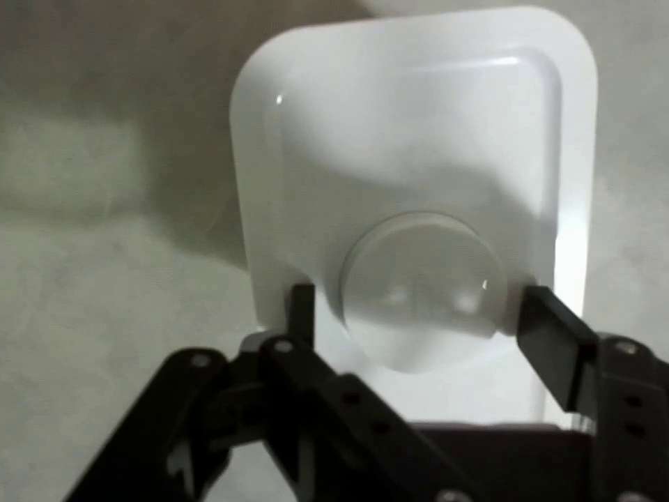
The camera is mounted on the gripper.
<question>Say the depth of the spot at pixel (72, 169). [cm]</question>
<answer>About 30.5 cm</answer>
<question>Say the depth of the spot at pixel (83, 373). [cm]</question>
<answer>About 35.3 cm</answer>
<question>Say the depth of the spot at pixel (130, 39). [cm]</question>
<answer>About 28.3 cm</answer>
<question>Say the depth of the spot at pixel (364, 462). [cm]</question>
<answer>About 8.0 cm</answer>
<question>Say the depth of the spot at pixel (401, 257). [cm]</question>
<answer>About 16.6 cm</answer>
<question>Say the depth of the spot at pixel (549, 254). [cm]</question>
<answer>About 17.5 cm</answer>
